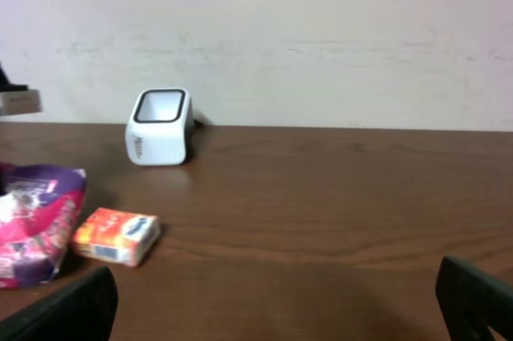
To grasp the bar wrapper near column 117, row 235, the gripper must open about 54 millimetres.
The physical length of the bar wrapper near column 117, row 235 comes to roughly 76 millimetres.
